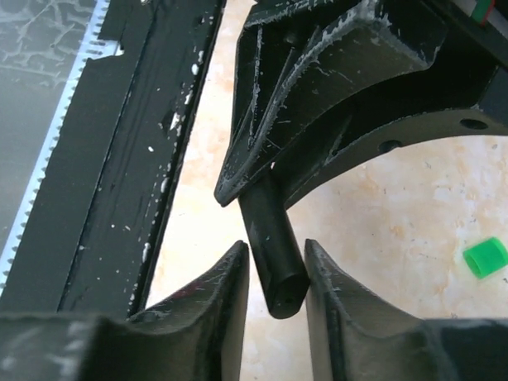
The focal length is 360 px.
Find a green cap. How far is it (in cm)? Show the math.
Position in the image: (486, 258)
Edges: (469, 266), (505, 247)
Size in the image = √((505 - 469)² + (266 - 247)²) = 41 px
Actual size ≈ 3.5 cm
Depth = focal length · actual size / size in the image = 360 · 3.5 / 41 = 30.7 cm
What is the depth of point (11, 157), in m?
0.341
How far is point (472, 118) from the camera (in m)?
0.099
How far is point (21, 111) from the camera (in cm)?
35.2
